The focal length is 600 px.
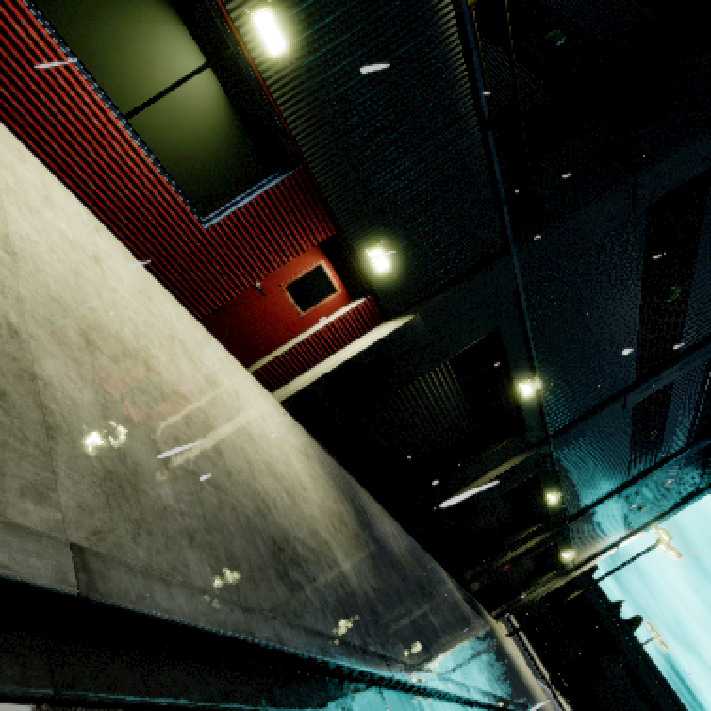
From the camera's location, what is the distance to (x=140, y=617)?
10.8 feet

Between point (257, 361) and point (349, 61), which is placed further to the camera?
point (257, 361)

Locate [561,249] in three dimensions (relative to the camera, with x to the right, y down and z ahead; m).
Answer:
(3.83, -1.88, 11.22)

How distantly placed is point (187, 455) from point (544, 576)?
27.6 m

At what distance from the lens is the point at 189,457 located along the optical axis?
5.42m

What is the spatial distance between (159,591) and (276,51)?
5.84m

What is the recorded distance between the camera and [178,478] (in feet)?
16.1

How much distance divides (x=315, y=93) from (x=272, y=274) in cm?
263

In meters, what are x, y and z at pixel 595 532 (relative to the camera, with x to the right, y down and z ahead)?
(11.13, 8.26, 26.33)

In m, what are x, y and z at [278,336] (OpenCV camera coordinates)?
(-1.24, -0.24, 10.26)

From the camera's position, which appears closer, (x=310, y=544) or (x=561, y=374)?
(x=310, y=544)

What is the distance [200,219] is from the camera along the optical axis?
8.28 m

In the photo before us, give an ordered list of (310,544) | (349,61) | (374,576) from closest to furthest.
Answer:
(310,544) < (349,61) < (374,576)

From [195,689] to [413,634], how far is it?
658 cm

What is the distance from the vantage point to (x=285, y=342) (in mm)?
10417

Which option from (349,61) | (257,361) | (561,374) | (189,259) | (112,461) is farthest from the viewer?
(561,374)

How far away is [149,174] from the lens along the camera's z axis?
299 inches

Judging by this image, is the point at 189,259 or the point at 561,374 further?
the point at 561,374

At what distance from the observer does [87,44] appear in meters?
6.65

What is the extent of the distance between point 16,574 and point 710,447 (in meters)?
28.4

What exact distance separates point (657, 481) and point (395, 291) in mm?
20130

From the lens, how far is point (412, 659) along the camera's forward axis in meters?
8.24

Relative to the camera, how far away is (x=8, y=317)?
13.6 feet
